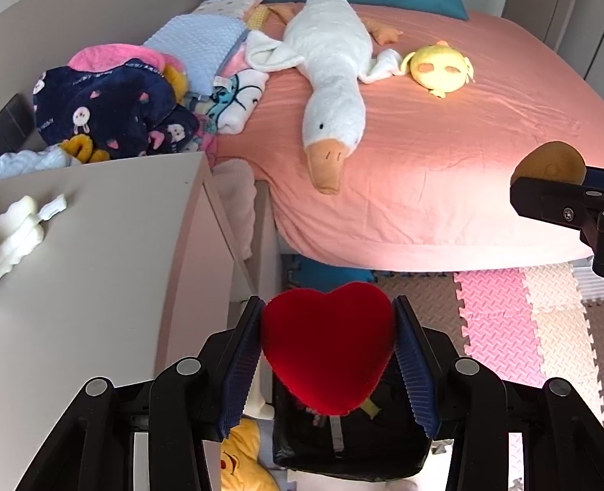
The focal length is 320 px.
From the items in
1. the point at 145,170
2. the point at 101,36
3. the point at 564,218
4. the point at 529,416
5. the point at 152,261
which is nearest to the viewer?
the point at 529,416

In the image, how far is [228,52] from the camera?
2.422 ft

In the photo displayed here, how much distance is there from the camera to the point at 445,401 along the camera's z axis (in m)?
0.066

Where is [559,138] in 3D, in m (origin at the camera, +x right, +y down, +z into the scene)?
(0.792, -0.328, 0.719)

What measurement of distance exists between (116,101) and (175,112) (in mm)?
120

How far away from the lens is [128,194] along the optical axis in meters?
0.260

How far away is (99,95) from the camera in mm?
406

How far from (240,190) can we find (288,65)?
0.402m

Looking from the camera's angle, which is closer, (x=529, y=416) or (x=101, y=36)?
(x=529, y=416)

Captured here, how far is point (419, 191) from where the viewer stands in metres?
0.704

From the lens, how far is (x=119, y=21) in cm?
67.0

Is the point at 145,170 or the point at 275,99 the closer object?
the point at 145,170

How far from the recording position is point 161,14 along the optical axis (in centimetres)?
89.0

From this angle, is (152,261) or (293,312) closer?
(293,312)

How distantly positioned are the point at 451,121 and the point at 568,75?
99.6 centimetres

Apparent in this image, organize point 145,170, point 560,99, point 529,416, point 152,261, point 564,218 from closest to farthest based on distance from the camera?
point 529,416, point 564,218, point 152,261, point 145,170, point 560,99

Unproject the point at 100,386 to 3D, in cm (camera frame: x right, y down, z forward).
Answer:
(-5.5, 3.8, 6.8)

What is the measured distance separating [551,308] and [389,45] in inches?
44.67

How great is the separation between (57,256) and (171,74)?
1.489 feet

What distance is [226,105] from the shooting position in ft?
2.213

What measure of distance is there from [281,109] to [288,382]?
2.480ft

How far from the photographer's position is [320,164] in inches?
24.38

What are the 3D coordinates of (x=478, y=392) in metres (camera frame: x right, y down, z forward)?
(0.041, 0.036, 0.062)
